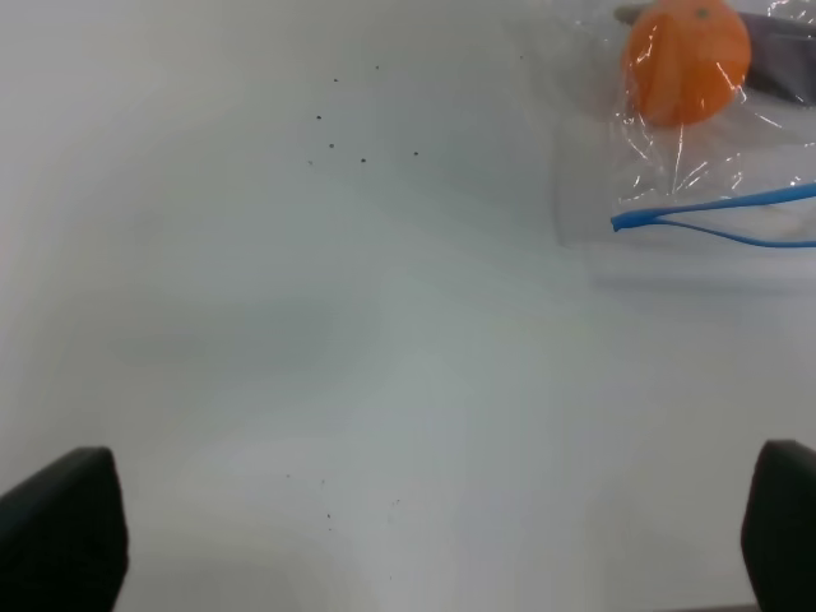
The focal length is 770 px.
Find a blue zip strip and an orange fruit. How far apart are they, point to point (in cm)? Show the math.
Blue zip strip: at (630, 219), depth: about 45.1 cm
Orange fruit: at (686, 54), depth: about 46.1 cm
Difference across the image: about 10.4 cm
Depth difference = 46.1 - 45.1 = 1.0 cm
Straight-line distance = sqrt(difference across the image^2 + depth difference^2) = sqrt(10.4^2 + 1.0^2) = 10.4 cm
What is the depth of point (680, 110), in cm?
48.1
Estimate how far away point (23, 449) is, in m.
0.377
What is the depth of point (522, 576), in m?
0.346
